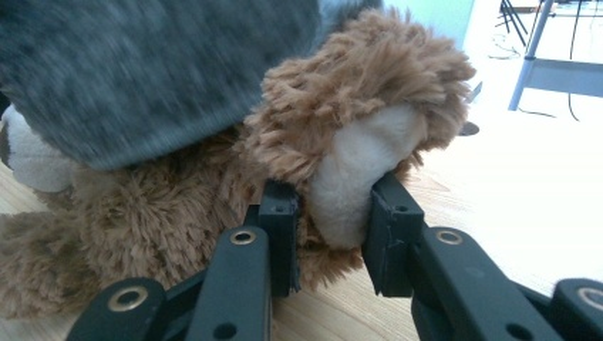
Now find how far the surface at (411, 144) is from the surface at (472, 260). approximately 35 millimetres
Need to know if the surface at (154, 212) is further from the camera than the surface at (245, 186). Return a boolean. true
How much farther away does the surface at (475, 127) sit than the surface at (275, 134)? approximately 270 millimetres
Tell me if the surface at (175, 209) is nearer to the camera than 73 millimetres. Return a boolean. false
Range to the surface at (472, 260)? approximately 63 millimetres
Measure the surface at (475, 127) to the surface at (175, 209), straight line. approximately 346 millimetres
What's the range from the camera to the surface at (411, 144)? approximately 87 millimetres
